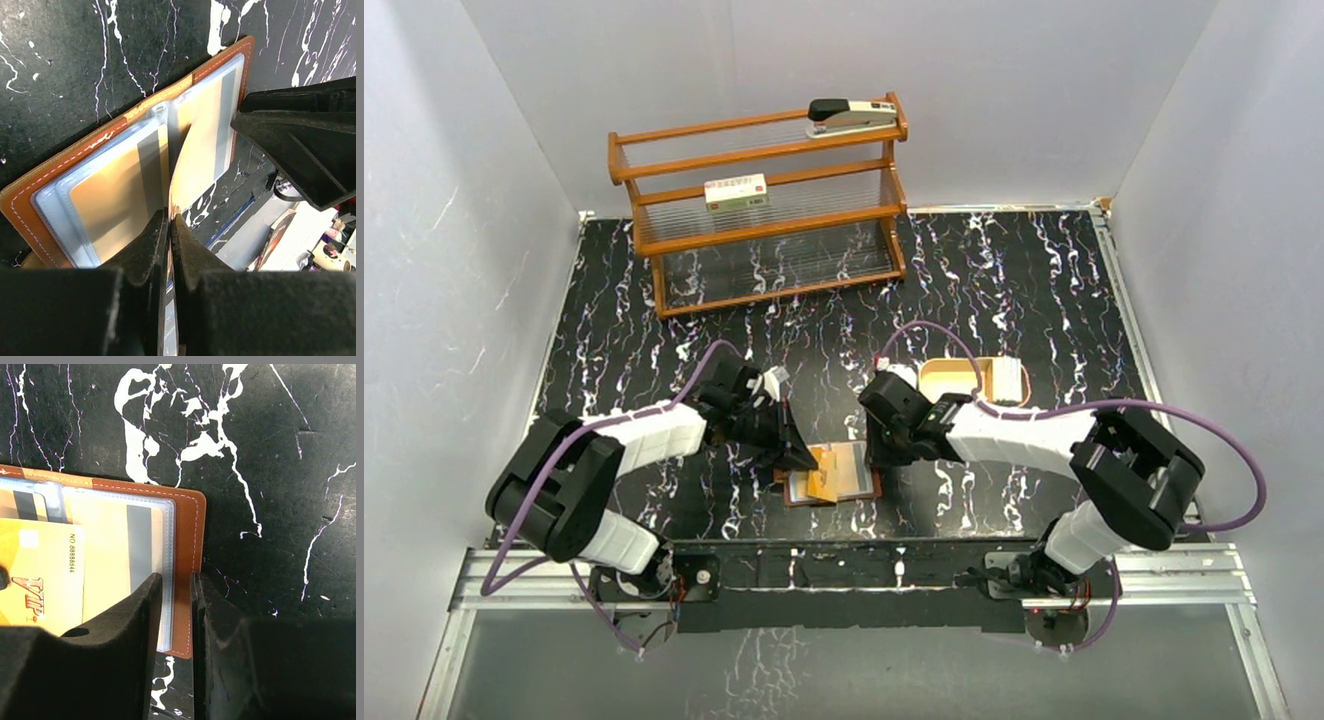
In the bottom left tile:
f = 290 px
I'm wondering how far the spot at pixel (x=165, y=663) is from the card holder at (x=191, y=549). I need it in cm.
About 9.0 cm.
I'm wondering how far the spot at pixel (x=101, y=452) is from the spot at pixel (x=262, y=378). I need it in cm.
About 7.9 cm.
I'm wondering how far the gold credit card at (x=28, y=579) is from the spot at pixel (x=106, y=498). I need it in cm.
About 6.4 cm.
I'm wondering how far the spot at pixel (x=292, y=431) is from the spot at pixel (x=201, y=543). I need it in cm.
About 6.3 cm.
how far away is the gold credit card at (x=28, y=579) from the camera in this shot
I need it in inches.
About 6.4 in.
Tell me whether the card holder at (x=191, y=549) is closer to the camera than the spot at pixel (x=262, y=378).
No.
